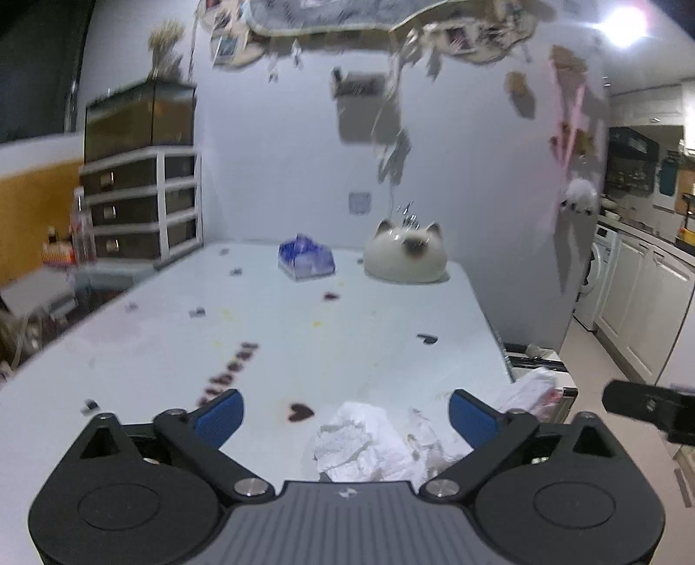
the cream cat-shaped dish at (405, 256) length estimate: 174 millimeters
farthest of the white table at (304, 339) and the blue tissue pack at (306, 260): The blue tissue pack
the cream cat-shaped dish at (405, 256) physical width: 117 millimeters
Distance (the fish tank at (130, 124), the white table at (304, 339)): 720 millimeters
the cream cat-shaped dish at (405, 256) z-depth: 620 millimeters
